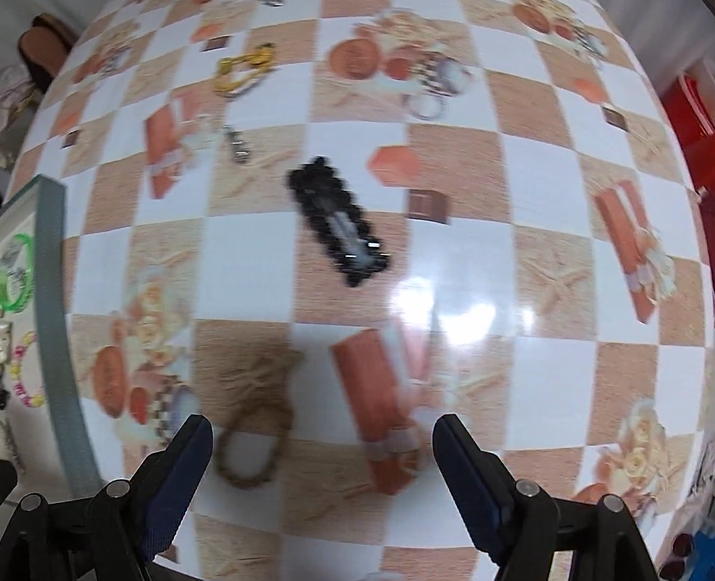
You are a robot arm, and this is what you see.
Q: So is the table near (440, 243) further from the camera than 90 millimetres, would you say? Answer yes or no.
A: yes
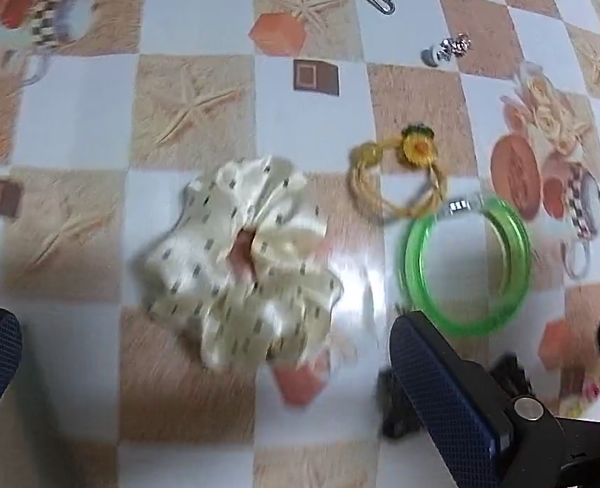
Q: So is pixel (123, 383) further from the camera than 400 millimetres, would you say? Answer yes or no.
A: no
